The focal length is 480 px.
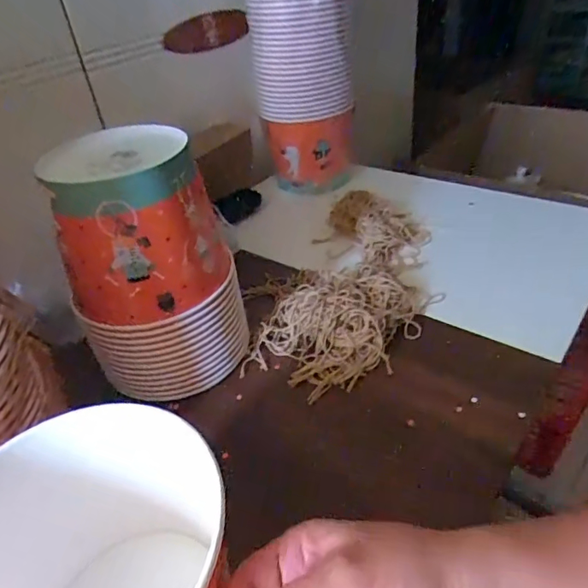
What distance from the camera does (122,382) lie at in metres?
0.519

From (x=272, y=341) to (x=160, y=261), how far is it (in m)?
0.174

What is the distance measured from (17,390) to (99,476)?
0.277 ft

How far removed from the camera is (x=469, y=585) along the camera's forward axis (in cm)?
23.7

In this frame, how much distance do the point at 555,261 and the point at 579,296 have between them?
0.270 ft

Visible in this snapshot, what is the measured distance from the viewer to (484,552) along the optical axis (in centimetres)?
25.5

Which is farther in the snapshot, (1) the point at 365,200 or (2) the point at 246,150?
(2) the point at 246,150

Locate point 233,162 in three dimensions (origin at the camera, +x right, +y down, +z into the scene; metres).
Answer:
(-0.106, -0.232, 0.852)

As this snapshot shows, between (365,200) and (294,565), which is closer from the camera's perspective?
(294,565)

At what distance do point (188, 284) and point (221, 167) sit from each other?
0.480 meters

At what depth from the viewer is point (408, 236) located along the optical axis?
0.695 meters

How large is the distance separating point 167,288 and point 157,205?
0.077 metres

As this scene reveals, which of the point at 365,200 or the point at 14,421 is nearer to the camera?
the point at 14,421

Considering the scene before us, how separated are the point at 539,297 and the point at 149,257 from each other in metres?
0.697

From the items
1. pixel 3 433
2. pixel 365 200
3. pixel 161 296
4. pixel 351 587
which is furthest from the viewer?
pixel 365 200

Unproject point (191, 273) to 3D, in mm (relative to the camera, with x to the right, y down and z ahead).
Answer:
(-93, -18, 440)

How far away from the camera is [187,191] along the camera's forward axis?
16.33 inches

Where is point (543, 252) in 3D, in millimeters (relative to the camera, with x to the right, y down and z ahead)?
(419, -69, 808)

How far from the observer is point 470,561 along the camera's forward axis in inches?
9.79

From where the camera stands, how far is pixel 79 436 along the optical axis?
0.317 meters

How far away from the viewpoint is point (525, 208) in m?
0.797

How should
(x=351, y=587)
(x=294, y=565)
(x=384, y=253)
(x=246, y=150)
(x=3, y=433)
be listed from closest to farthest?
(x=351, y=587) < (x=294, y=565) < (x=3, y=433) < (x=384, y=253) < (x=246, y=150)

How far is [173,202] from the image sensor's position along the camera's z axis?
1.317 feet
